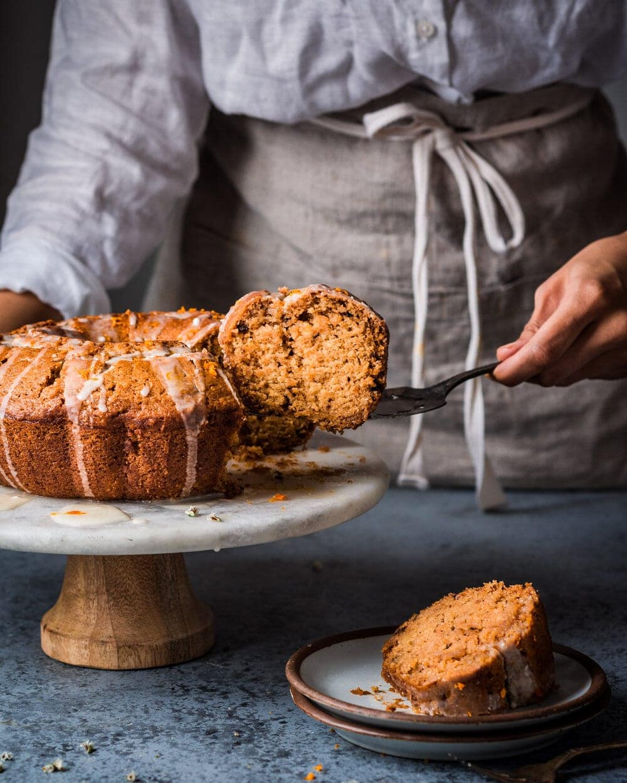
Prompt: Which is closer to where the photo was taken from, the wooden pedestal base at (126, 614) or the apron tie at (472, 197)?
Response: the wooden pedestal base

Prompt: how long is the thing, the stacked plate at (412, 735)
Response: 6.6in

Prompt: What's the straight distance from the apron tie at (472, 197) over to the bundt cake at (197, 341)?
Response: 14.7in

Prompt: What is the maximum extent of the wooden pedestal base at (126, 614)?
Response: 4.3in

Prompt: How far from the wooden pedestal base at (126, 614) is the stacked plate at (412, 735)?
Response: 9.0in

